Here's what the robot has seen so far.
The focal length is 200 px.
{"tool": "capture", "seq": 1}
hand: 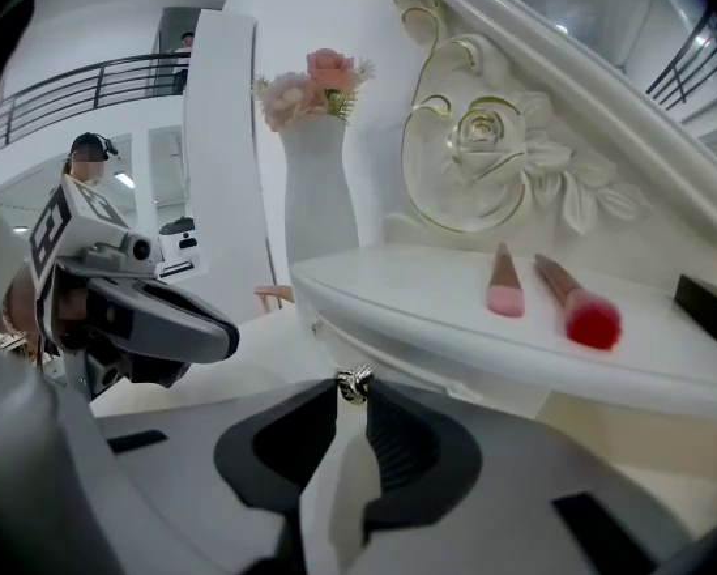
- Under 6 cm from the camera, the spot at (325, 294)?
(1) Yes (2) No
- 2
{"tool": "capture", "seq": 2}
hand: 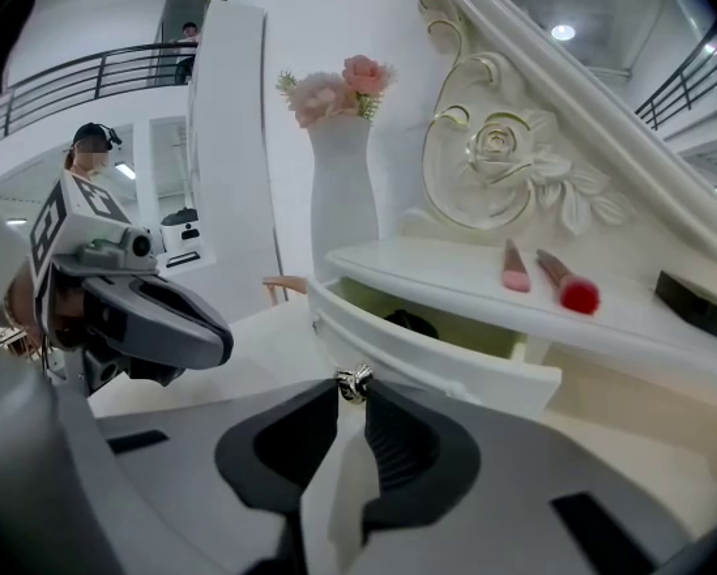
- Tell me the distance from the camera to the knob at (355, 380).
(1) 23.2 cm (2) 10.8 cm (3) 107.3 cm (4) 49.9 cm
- 2
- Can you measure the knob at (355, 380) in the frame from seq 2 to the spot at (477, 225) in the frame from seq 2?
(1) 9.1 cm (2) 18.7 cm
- 2
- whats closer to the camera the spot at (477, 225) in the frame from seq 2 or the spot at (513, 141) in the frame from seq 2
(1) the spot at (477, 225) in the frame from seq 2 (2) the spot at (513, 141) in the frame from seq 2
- 2
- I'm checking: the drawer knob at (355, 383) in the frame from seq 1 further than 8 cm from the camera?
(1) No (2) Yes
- 2
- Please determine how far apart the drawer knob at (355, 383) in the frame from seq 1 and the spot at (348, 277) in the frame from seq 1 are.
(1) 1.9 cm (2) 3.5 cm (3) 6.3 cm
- 3
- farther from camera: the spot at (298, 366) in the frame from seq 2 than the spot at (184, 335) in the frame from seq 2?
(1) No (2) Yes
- 2
